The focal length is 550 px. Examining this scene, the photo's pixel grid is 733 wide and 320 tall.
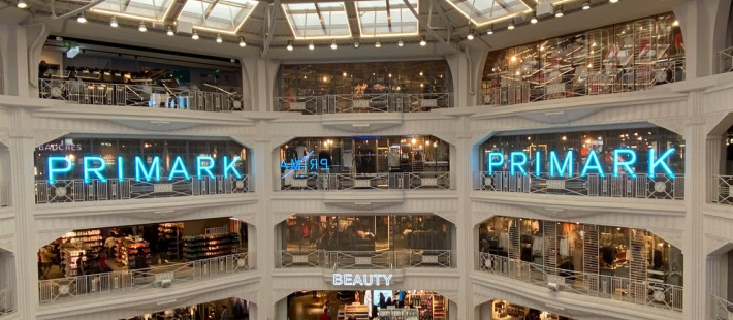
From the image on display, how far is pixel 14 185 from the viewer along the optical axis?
62.0ft

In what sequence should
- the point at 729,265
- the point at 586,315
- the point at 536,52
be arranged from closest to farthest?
1. the point at 729,265
2. the point at 586,315
3. the point at 536,52

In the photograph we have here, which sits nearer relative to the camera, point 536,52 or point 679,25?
point 679,25

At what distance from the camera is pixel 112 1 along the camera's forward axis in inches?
781

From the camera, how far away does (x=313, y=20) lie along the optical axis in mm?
23202

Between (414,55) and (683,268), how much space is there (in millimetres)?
13755

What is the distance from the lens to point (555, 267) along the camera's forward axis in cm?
2167

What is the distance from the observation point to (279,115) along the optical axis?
2473 centimetres

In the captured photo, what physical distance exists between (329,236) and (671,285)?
1470 cm

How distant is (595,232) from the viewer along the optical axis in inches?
837

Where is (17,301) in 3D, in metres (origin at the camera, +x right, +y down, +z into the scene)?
(-11.81, 4.81, 18.74)

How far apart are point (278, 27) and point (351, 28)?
10.0 ft

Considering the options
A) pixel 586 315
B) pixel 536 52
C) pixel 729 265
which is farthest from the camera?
pixel 536 52

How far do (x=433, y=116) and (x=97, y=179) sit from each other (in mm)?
14013

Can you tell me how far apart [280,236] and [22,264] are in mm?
10405

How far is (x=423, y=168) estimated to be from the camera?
25930 millimetres

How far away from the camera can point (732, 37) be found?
638 inches

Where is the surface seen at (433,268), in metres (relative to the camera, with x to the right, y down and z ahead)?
(2.95, 4.83, 24.24)

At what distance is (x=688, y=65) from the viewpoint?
54.9 feet

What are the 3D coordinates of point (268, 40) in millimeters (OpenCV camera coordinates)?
(-3708, -4523, 21363)

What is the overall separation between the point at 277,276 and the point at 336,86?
30.2ft

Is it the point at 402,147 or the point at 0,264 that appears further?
the point at 402,147
